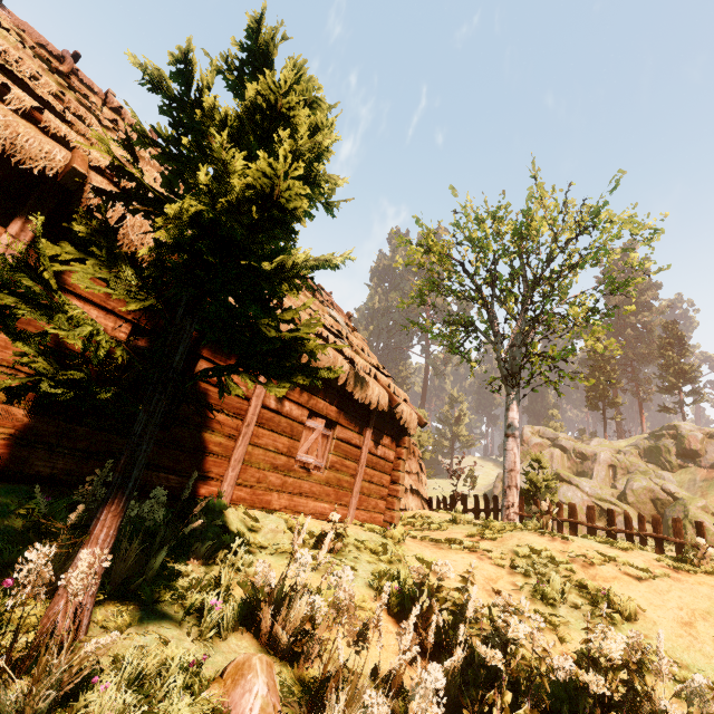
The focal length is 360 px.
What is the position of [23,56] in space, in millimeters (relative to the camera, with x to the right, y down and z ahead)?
(-5298, -4783, 5680)

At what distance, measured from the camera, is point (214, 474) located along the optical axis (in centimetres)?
613

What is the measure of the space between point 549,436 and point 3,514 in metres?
52.5

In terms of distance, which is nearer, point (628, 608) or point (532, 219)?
point (628, 608)

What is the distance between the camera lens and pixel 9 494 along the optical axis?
3443 millimetres

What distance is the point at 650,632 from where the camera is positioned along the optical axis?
5.64m

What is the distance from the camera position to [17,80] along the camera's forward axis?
4.68 m

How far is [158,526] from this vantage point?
4.79 m

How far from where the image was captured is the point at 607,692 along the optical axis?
3270mm

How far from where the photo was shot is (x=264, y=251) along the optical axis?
2766 millimetres

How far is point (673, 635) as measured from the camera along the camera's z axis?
5.58 metres

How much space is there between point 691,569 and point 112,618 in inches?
402

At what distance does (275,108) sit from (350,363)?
21.3ft

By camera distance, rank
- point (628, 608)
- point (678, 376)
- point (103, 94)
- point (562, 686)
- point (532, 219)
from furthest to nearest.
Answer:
point (678, 376) → point (532, 219) → point (103, 94) → point (628, 608) → point (562, 686)

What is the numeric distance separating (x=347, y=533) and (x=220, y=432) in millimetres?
3057

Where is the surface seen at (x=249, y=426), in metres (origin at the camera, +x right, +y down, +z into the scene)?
(-2.00, 1.30, 6.63)

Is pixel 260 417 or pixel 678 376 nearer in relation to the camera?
pixel 260 417

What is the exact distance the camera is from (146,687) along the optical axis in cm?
250

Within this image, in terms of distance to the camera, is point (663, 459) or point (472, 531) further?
point (663, 459)

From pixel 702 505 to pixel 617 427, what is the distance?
38.5 m

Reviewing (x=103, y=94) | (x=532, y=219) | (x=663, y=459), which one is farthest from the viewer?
(x=663, y=459)

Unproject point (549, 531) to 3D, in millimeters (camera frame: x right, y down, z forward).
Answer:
(4687, 4253, 8695)

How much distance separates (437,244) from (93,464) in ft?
43.6
